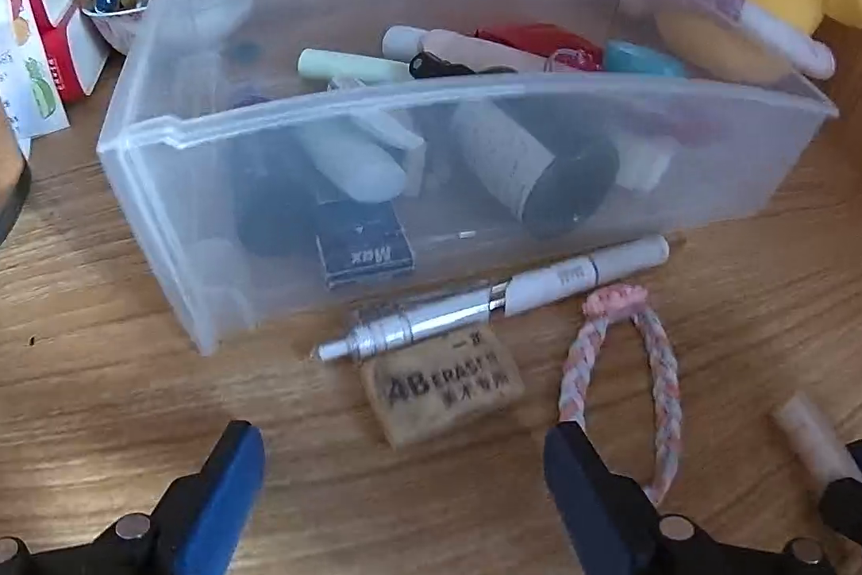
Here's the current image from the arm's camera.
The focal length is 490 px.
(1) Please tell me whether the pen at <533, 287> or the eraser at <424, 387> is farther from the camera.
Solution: The pen
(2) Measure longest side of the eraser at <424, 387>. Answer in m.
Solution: 0.041m
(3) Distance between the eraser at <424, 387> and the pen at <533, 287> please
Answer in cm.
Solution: 4.9cm
